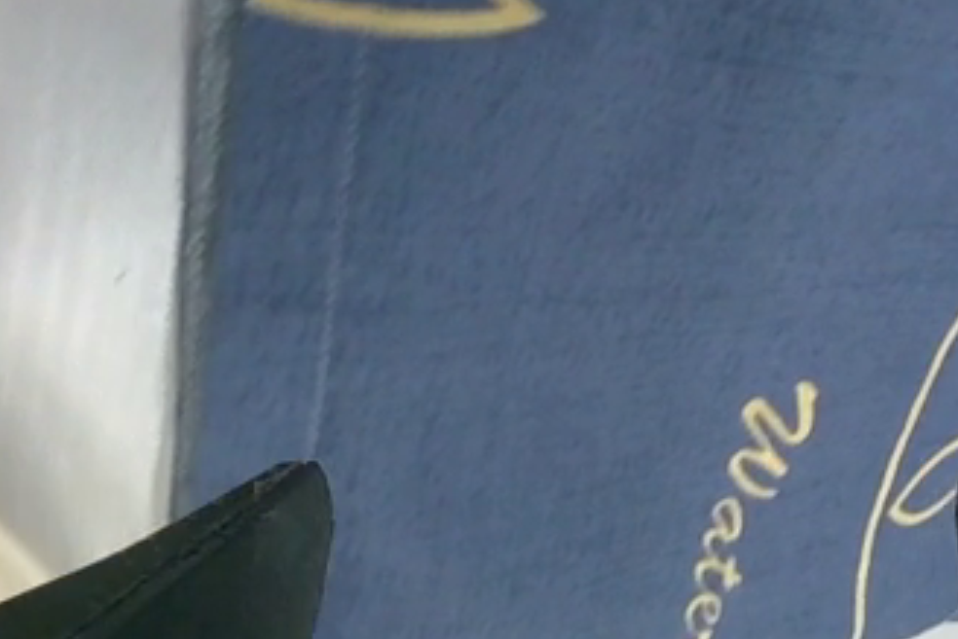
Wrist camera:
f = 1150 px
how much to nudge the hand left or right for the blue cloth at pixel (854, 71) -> That's 47 millimetres right.
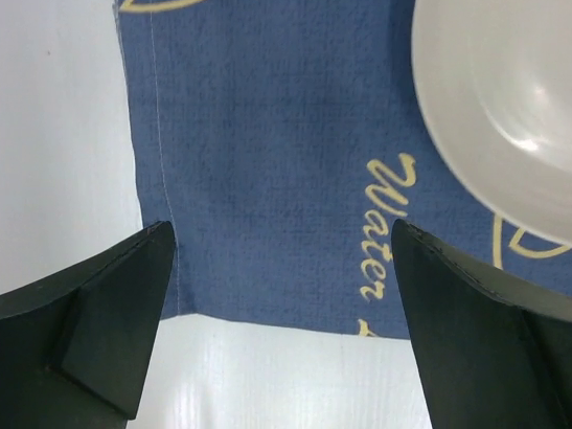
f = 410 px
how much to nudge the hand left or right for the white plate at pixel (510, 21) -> That's 105 millimetres right.
